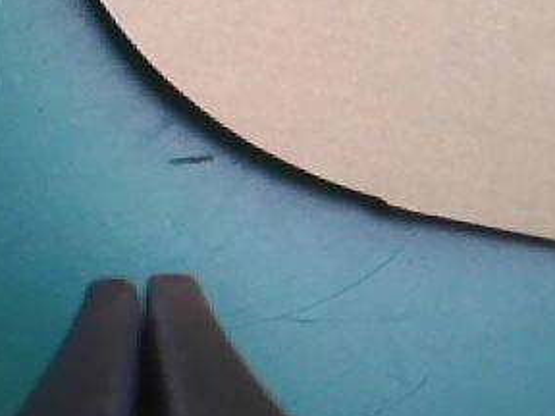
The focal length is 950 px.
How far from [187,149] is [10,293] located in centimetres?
4.8

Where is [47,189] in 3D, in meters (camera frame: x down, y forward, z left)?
(-0.003, 0.197, 0.048)

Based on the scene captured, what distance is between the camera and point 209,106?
0.666 ft

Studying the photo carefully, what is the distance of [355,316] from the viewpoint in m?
0.20

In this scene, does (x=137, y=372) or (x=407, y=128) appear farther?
(x=407, y=128)

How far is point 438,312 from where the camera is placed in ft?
0.67

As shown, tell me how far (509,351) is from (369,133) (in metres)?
0.05

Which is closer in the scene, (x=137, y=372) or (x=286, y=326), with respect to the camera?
(x=137, y=372)

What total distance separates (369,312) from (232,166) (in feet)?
0.13

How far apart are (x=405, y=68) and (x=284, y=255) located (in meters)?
0.05

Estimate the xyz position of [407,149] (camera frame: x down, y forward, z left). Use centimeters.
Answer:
(-1.3, 20.8, -2.7)

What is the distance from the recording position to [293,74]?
0.21 m

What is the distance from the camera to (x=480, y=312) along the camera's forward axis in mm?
206

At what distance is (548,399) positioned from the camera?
205 millimetres

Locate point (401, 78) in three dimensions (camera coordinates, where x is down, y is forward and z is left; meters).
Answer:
(-0.028, 0.210, -0.027)

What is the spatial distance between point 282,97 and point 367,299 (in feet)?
0.15

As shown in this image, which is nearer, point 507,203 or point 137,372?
point 137,372

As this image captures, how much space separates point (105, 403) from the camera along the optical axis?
8.8 centimetres

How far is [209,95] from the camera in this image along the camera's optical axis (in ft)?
0.67

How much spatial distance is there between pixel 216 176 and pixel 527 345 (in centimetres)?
7.0

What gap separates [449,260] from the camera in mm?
206
